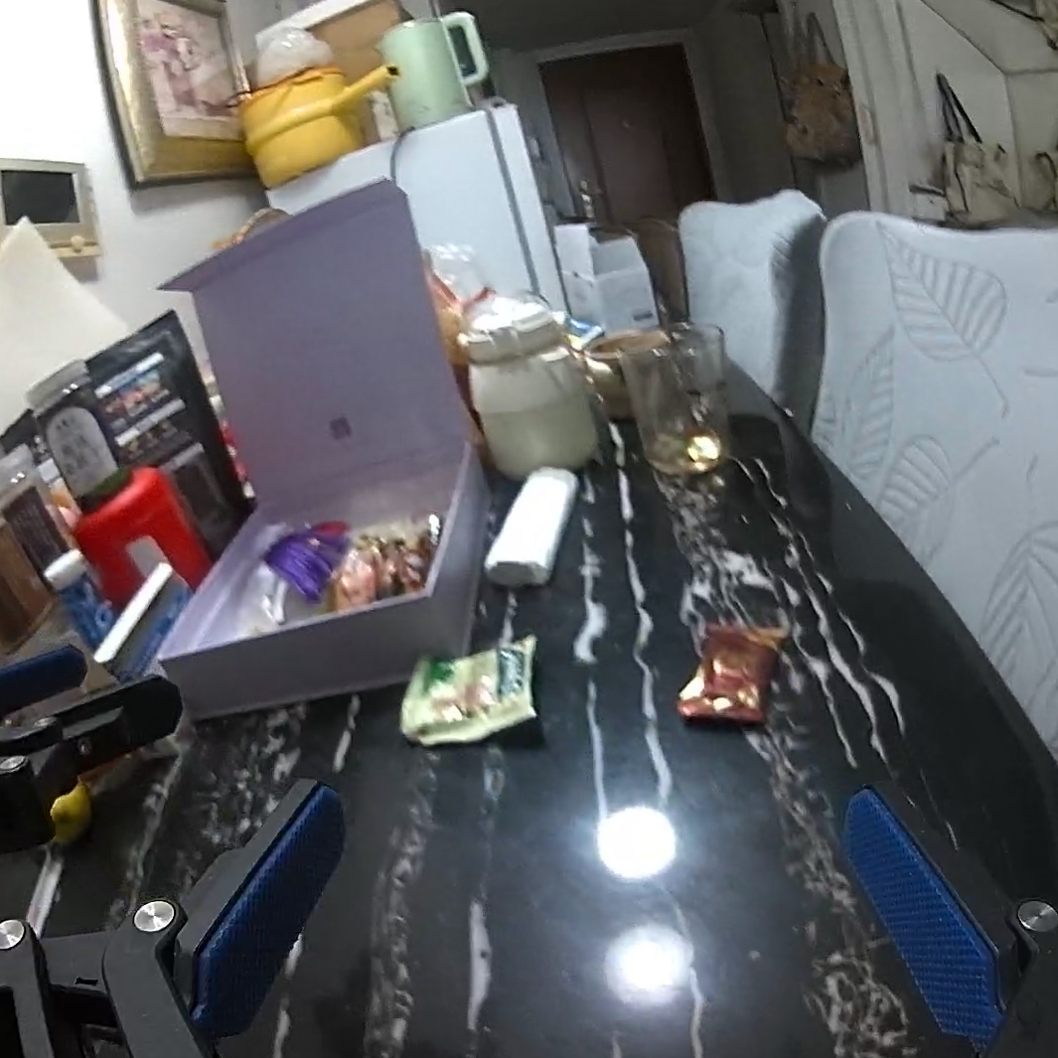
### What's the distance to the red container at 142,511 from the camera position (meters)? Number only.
0.376

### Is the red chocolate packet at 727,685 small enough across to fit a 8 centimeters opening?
Yes

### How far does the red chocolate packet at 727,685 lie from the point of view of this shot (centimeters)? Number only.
29.2

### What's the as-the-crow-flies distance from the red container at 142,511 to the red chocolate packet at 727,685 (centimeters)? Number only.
43.9

